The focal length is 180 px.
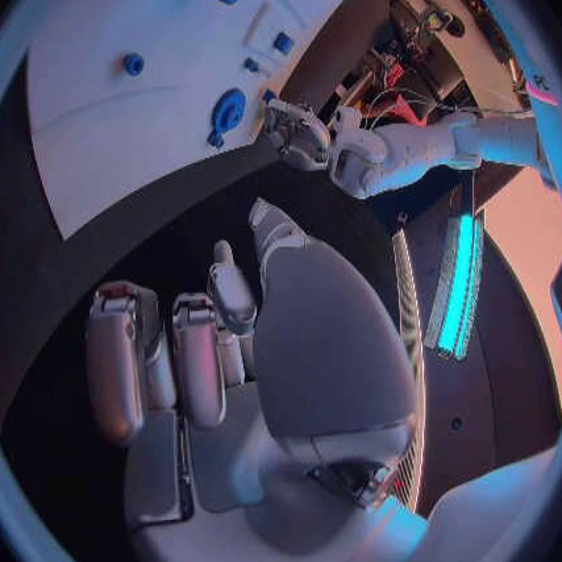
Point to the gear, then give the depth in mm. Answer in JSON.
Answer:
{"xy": [227, 109], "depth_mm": 202}

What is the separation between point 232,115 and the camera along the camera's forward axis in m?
0.212

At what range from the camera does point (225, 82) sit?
0.170 meters

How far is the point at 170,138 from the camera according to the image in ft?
0.557

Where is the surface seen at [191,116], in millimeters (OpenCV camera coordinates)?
(-113, -169, 171)

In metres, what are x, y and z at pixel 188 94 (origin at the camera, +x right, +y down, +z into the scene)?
(-0.103, -0.170, 0.141)

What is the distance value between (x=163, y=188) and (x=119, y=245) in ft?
0.342

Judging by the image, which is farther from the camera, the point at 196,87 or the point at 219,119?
the point at 219,119

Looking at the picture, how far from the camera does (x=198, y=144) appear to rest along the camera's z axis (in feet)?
0.738

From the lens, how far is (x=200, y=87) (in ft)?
0.483

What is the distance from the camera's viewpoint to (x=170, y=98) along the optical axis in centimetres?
12.5

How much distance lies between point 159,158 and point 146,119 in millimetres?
62

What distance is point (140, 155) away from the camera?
0.145 metres

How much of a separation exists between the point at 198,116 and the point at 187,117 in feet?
0.061

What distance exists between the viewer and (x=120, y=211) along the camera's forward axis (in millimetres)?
170

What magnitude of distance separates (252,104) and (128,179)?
23.1 centimetres
